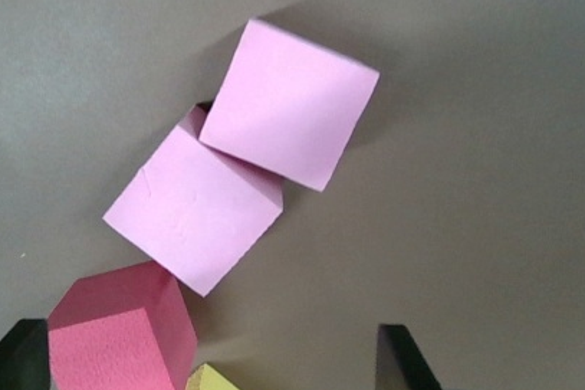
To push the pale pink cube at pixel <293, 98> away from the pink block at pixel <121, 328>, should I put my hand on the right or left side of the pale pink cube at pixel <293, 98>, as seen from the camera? left
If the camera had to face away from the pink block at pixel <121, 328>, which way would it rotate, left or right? right
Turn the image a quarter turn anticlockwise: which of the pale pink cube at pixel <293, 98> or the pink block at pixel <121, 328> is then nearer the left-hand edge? the pale pink cube
